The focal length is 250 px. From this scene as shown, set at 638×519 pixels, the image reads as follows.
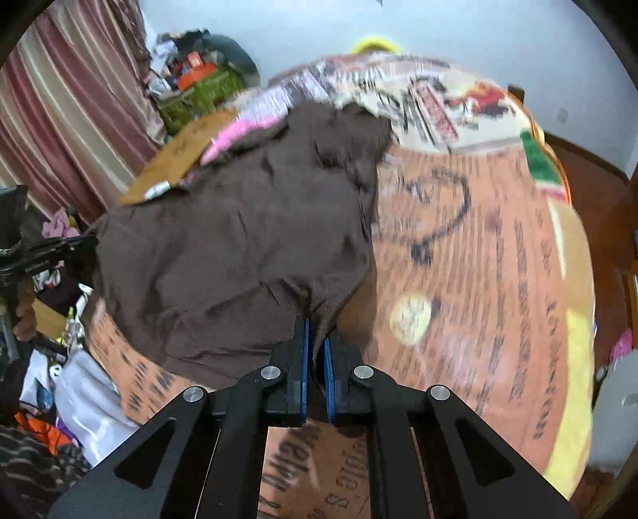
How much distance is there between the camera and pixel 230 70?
4.252 feet

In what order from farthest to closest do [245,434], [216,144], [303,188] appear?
[216,144] → [303,188] → [245,434]

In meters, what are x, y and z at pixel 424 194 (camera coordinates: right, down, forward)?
(0.145, -0.091, 0.283)

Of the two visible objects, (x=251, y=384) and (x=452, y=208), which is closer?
(x=251, y=384)

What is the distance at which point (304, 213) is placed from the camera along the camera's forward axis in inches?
9.33

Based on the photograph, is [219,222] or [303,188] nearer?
[219,222]

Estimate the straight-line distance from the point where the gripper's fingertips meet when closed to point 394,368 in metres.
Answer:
0.067

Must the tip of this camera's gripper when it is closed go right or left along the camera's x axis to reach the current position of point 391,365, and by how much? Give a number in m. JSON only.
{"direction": "right", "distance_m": 0.053}

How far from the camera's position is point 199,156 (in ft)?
2.238

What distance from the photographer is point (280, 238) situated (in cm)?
21.0

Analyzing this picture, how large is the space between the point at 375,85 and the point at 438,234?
540 millimetres

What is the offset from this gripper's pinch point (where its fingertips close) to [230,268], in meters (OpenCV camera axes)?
(-0.068, -0.034, 0.068)

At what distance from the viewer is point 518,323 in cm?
13.4

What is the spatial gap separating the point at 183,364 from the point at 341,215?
0.189 meters

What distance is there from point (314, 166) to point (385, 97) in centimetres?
32.0

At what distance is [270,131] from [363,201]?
0.806 feet

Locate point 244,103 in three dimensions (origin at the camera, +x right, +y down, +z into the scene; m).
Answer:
(-0.299, -0.727, 0.907)

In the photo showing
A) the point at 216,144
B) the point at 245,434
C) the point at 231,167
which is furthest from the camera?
the point at 216,144

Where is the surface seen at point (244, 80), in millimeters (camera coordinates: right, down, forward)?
(-509, -1415, 1448)

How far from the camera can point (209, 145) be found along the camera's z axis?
0.699 meters

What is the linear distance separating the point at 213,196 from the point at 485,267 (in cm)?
31.1

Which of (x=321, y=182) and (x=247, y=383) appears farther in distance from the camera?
(x=321, y=182)

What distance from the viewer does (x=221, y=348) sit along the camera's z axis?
15.9cm

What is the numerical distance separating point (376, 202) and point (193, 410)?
263 mm

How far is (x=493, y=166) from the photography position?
274mm

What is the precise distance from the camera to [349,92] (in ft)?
1.851

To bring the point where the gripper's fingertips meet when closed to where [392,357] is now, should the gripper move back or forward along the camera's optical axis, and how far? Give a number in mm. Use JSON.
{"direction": "forward", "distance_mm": 26}
